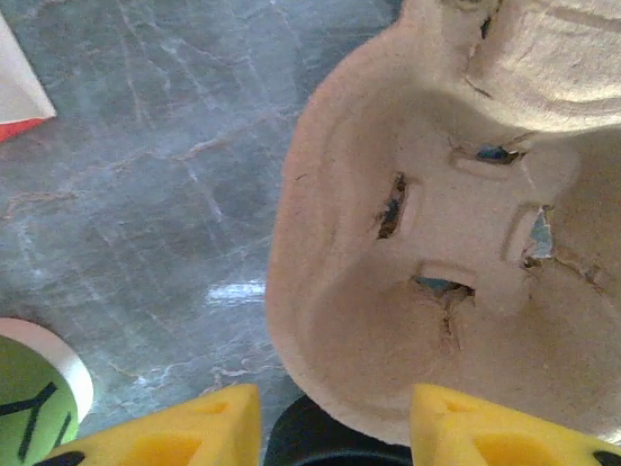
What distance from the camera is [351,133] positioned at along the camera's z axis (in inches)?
3.78

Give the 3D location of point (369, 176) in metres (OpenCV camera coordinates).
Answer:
(0.015, -0.014, 0.112)

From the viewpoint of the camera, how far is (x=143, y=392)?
0.19 meters

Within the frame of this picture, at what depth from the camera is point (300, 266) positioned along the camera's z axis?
0.10m

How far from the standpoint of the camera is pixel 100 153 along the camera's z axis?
0.16 m

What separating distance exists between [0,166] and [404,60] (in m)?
0.15

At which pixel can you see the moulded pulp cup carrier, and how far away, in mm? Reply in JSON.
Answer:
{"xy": [464, 253], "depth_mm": 140}

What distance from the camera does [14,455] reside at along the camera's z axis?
0.15 meters

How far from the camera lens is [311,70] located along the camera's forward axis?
138 millimetres

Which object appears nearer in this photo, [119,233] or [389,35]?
[389,35]

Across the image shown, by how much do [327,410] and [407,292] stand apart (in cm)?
4.8

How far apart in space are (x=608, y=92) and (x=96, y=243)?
0.17 meters

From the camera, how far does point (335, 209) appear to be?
10.5cm

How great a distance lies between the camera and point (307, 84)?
140mm

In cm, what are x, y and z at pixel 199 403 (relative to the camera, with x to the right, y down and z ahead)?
(-2.0, 3.1, 8.1)

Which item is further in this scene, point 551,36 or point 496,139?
point 496,139

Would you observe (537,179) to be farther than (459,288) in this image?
No
